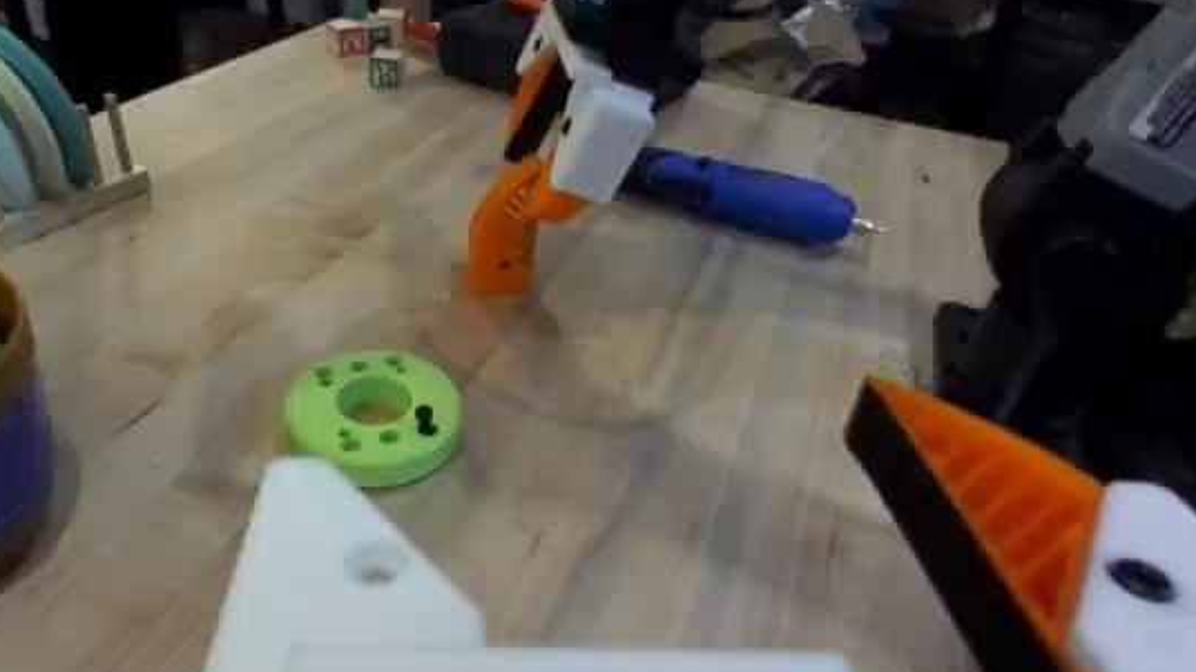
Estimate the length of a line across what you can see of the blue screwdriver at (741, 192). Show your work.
Actual span ≈ 4.5 cm
Endpoints: (734, 225), (748, 167)
Span in pixels = √((748 − 734)² + (225 − 167)²) = 60 px
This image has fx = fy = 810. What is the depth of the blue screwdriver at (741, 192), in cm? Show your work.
Distance from the camera = focal length × actual span / span in pixels = 810 × 4.5 / 60 = 60.8 cm
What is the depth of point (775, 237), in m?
0.63
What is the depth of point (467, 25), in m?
0.82
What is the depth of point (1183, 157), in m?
0.32
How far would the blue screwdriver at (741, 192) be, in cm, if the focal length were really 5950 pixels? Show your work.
Distance from the camera = focal length × actual span / span in pixels = 5950 × 4.5 / 60 = 446.2 cm
